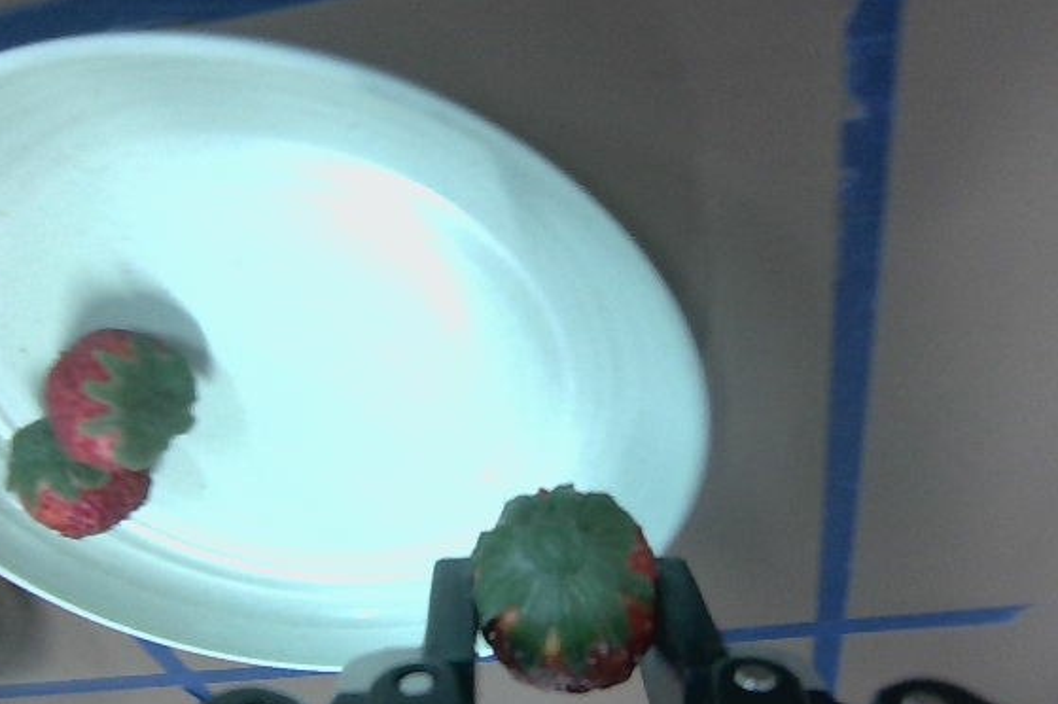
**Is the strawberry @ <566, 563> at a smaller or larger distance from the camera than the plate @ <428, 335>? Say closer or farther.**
Closer.

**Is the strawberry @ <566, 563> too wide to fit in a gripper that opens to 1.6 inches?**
No.

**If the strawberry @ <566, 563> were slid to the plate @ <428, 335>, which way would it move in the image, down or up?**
Up.

